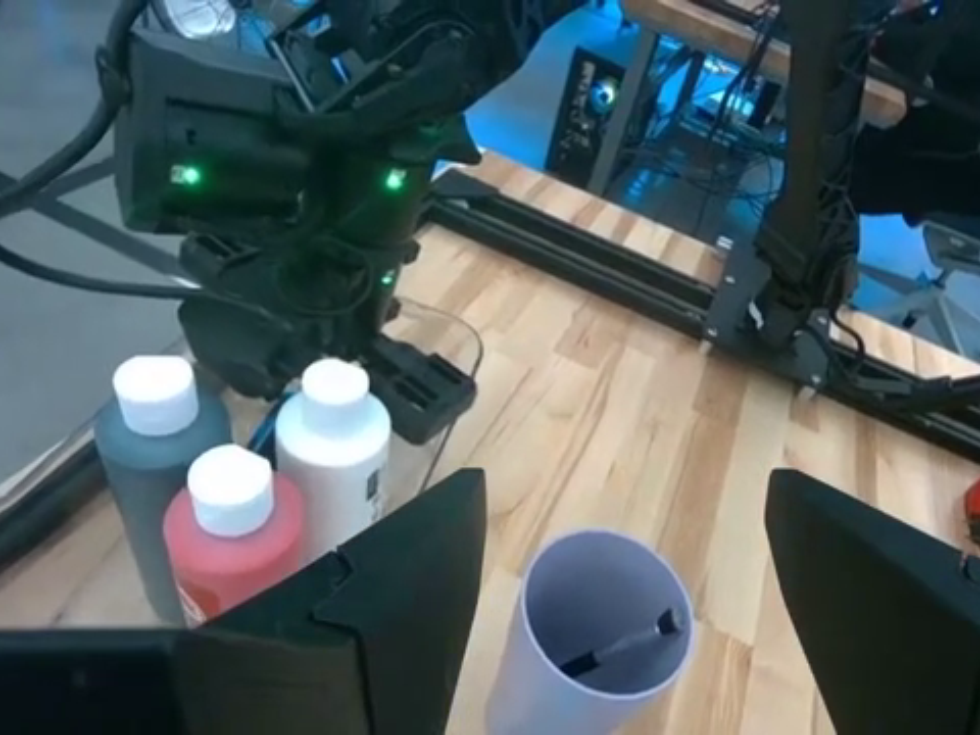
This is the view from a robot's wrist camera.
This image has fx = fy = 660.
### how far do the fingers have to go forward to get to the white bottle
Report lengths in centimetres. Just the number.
15.8

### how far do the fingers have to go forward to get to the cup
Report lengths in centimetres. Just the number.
16.9

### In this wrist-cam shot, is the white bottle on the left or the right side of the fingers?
left

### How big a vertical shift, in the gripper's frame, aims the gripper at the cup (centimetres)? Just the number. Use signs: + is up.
-15.0

